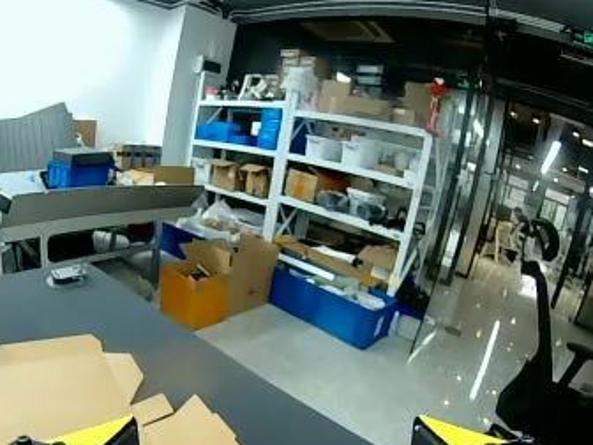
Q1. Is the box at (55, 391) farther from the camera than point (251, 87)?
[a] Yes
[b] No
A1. b

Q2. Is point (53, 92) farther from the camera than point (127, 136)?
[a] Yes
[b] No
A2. b

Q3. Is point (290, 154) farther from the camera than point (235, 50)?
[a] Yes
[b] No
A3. b

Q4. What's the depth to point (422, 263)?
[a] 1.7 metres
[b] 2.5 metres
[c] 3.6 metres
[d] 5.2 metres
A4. b

